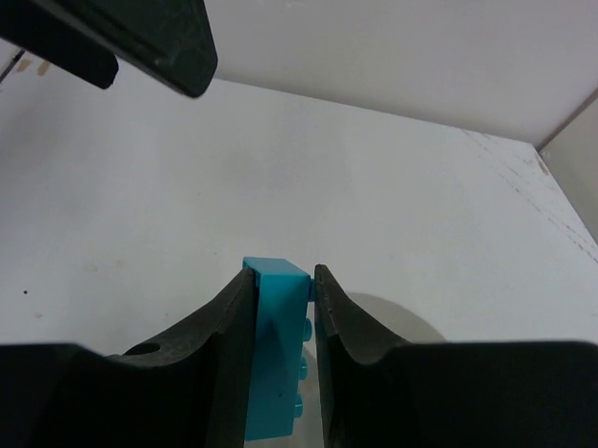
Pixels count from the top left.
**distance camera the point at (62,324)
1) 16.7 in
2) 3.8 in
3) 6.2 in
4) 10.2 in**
4)

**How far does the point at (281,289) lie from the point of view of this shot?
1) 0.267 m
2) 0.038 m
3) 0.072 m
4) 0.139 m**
4)

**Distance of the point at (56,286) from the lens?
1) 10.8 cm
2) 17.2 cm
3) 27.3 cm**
3)

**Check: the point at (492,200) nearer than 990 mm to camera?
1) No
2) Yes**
2)

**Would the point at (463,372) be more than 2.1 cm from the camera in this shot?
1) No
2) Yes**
2)

